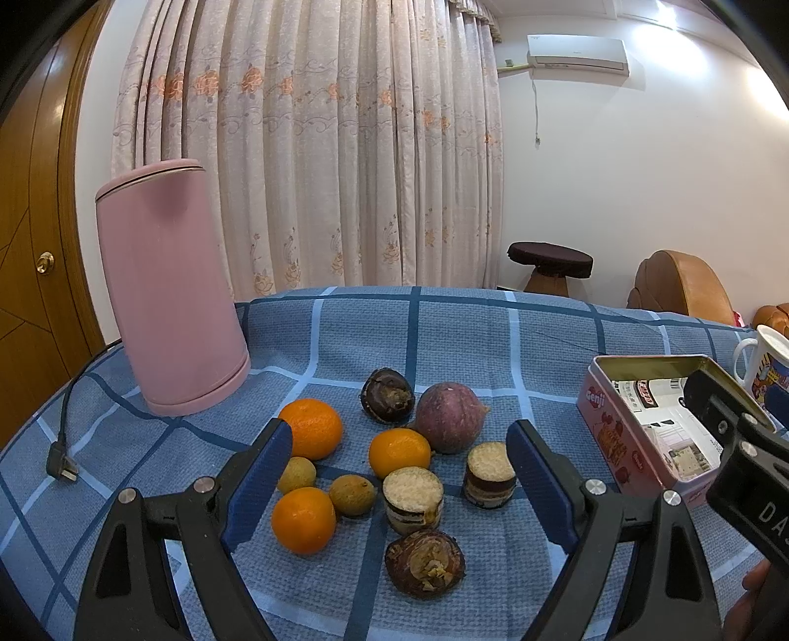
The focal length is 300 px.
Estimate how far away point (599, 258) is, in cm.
198.8
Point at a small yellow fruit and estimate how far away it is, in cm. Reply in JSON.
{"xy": [351, 495], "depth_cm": 15.5}
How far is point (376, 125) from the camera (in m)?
1.05
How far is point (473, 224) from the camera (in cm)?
197.7
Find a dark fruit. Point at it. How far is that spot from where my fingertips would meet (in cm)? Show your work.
Where the fingertips would meet: pixel (396, 418), depth ≈ 13.1 cm
Dark fruit: pixel (387, 399), depth ≈ 22.9 cm
Ahead = object depth - fingertip depth = 22.9 - 13.1 = 9.8 cm
Right of the fingertips ≈ -0.7 cm
Down from the fingertips ≈ 1.1 cm
Straight-line distance = √(ahead² + right² + down²) = √(9.8² + (-0.7)² + 1.1²) = 9.9 cm
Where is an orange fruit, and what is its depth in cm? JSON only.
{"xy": [316, 426], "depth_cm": 19.0}
